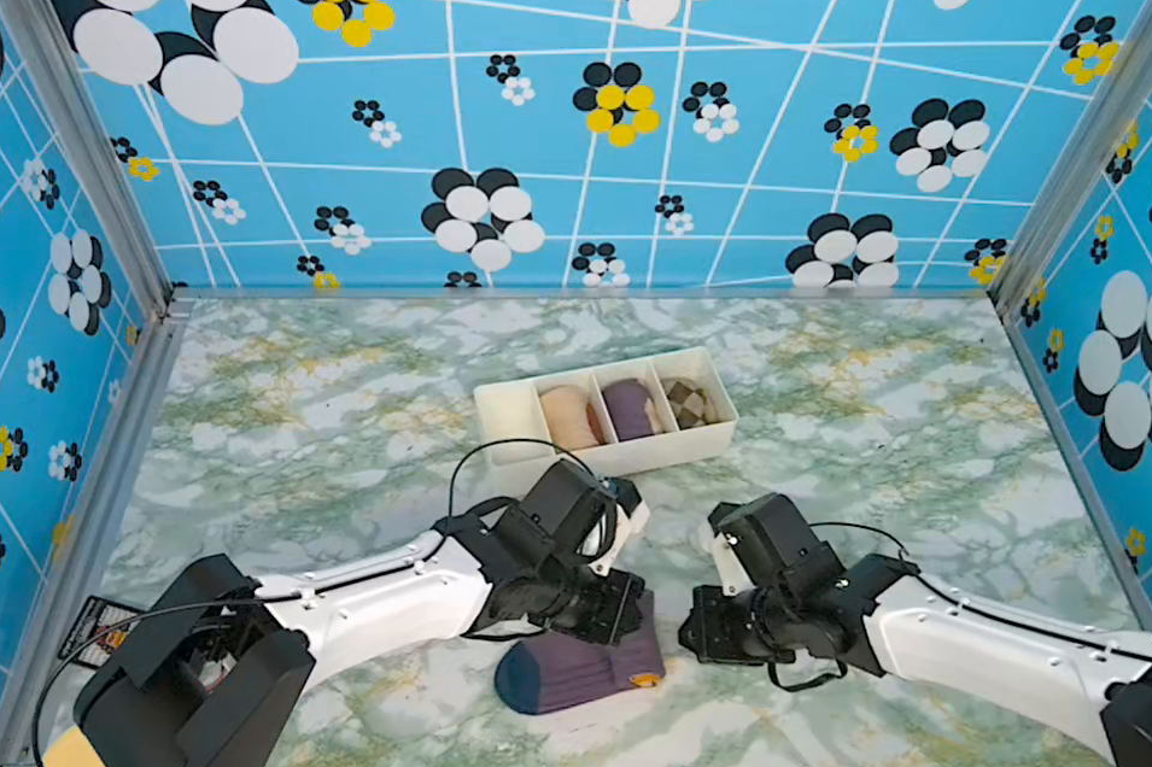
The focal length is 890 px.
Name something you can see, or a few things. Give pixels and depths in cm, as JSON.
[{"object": "brown patterned rolled sock", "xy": [686, 398], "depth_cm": 104.8}, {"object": "purple rolled sock", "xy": [626, 399], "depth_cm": 105.0}]
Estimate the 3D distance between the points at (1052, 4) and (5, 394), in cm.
117.6
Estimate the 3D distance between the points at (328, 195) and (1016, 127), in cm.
84.6
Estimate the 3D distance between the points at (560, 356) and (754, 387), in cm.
25.1
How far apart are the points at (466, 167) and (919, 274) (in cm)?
65.2
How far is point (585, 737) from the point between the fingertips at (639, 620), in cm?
12.3
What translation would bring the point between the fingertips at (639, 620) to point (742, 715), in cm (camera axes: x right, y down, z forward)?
10.1, 9.6, 1.0
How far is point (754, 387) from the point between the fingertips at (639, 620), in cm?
38.9
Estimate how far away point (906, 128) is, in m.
1.074
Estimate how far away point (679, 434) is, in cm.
100.3
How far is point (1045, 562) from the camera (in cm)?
96.7
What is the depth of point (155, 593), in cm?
95.1
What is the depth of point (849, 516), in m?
1.004
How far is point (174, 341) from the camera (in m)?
1.196
